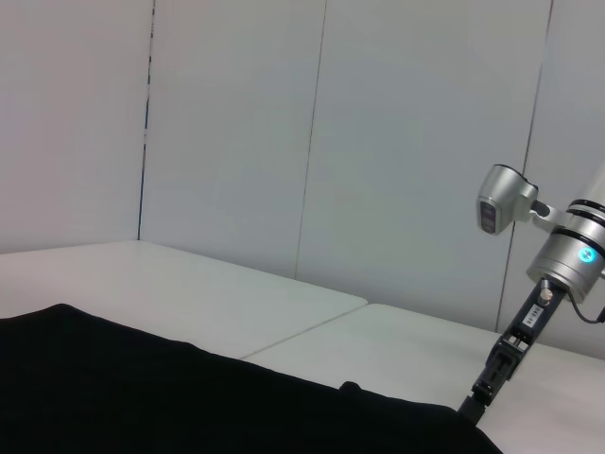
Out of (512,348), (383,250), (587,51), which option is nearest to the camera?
(512,348)

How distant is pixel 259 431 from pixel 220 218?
0.675 meters

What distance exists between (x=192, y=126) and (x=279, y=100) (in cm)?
19.7

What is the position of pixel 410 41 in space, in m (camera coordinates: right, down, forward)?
(0.186, -0.308, 0.941)

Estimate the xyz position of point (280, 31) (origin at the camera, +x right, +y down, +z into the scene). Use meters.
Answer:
(-0.028, -0.358, 1.042)

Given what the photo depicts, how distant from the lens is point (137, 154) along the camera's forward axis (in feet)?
3.865

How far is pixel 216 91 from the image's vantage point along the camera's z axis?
1111 millimetres

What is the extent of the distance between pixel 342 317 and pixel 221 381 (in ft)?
1.046

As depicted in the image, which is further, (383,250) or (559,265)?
(383,250)

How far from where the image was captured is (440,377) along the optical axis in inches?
26.78

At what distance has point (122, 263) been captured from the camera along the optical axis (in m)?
1.023

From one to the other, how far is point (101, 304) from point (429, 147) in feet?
1.834

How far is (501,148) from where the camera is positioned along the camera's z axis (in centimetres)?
89.2

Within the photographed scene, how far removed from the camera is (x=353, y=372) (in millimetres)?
667

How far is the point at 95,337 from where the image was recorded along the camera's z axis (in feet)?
2.173

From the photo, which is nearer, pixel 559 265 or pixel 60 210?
pixel 559 265

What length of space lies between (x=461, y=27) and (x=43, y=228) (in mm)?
798

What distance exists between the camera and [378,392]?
61.8 cm

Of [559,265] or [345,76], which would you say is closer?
[559,265]

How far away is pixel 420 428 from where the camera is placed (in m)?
0.516

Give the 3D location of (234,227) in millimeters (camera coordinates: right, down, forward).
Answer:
(-119, -6, 1123)

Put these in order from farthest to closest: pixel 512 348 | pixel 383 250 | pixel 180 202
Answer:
1. pixel 180 202
2. pixel 383 250
3. pixel 512 348

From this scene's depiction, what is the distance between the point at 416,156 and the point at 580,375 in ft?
1.334
